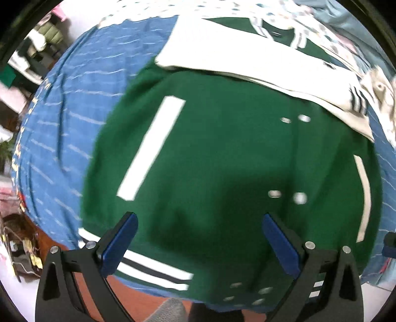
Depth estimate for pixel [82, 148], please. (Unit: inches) 9.2 in
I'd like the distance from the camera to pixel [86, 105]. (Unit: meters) 0.251 m
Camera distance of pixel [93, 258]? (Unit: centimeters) 4.9 cm
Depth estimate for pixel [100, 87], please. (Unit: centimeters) 25.9 cm
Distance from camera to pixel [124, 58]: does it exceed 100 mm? yep
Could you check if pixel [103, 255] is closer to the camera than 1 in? nope
